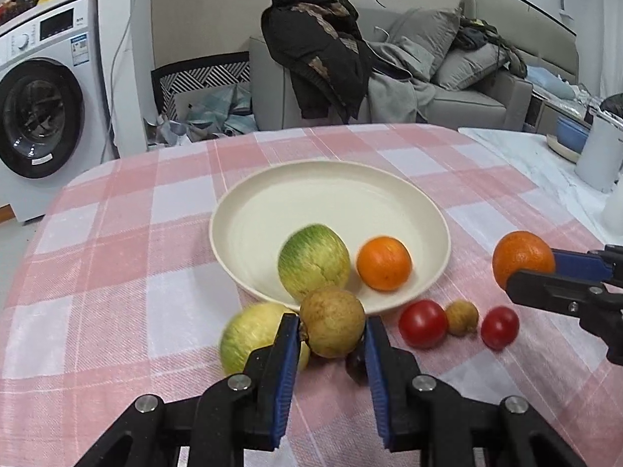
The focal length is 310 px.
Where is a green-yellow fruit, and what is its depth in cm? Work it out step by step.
Pixel: (313, 260)
Opposite edges: (278, 273), (347, 248)
Apparent size = √((347 - 278)² + (273 - 248)²) = 73 px
Real size ≈ 4.6 cm
Depth = focal length · real size / apparent size = 310 · 4.6 / 73 = 19.5 cm
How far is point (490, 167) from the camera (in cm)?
42.0
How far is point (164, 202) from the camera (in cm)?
29.4
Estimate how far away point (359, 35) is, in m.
1.02
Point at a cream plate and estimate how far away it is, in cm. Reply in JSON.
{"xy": [360, 201], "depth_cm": 30.5}
